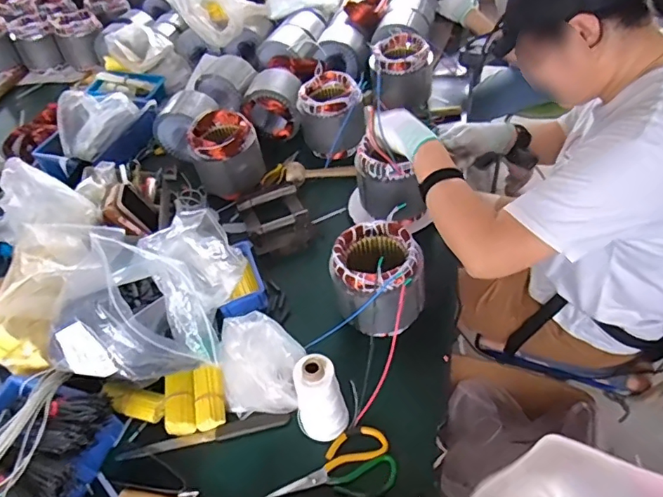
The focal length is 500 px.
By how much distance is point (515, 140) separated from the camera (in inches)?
42.46

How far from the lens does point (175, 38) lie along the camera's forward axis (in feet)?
5.581

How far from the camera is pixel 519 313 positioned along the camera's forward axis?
110.4 cm

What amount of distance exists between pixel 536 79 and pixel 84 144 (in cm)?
110.9

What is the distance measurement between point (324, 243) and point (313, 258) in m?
0.042

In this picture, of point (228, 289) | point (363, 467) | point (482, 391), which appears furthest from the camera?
point (482, 391)

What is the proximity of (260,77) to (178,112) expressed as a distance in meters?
0.244

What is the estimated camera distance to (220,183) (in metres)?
1.190

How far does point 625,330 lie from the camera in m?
1.006

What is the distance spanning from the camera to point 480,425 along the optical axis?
51.49 inches

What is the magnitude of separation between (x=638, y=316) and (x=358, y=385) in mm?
562

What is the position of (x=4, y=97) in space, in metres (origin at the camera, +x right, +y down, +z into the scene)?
(-1.214, -0.559, 1.865)

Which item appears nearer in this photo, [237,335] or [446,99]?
[237,335]

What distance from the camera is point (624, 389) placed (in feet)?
3.670

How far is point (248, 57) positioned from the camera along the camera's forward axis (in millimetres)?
1527

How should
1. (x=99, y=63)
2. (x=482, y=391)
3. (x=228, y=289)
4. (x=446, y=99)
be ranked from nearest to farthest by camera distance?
(x=228, y=289) → (x=482, y=391) → (x=446, y=99) → (x=99, y=63)

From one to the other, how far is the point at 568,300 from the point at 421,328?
33.3 centimetres

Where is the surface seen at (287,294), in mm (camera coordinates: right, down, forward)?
(-89, 93, 1013)

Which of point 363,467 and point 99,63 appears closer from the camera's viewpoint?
point 363,467

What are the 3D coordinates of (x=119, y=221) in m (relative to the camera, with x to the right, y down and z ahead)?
(-0.437, -0.056, 1.039)

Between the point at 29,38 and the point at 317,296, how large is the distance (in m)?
1.559

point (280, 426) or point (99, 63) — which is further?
point (99, 63)

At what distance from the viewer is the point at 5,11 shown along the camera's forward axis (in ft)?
6.299
